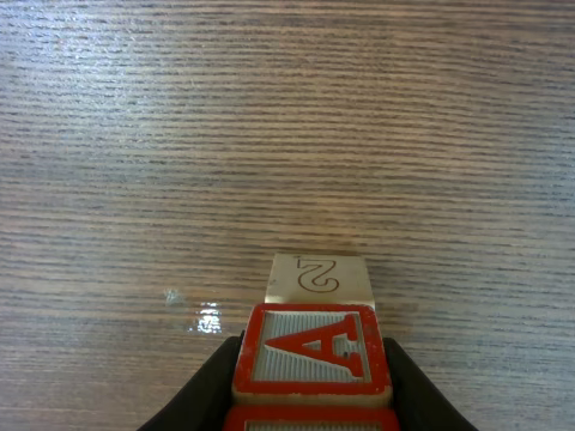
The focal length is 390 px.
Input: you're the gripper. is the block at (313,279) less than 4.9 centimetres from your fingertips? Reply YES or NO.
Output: YES
